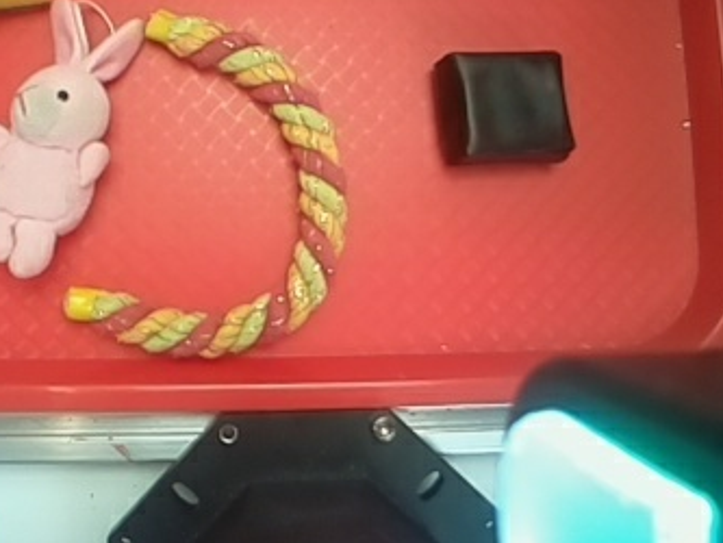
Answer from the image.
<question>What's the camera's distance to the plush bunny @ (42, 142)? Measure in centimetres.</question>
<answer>24.2 cm.</answer>
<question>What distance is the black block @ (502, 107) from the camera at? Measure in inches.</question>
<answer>11.0 in.</answer>
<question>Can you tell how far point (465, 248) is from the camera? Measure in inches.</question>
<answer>11.8 in.</answer>
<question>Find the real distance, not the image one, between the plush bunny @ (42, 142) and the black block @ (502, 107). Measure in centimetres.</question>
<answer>17.3 cm.</answer>
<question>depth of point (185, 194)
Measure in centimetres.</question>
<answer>28.0 cm.</answer>
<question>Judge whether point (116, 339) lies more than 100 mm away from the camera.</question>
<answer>Yes.</answer>
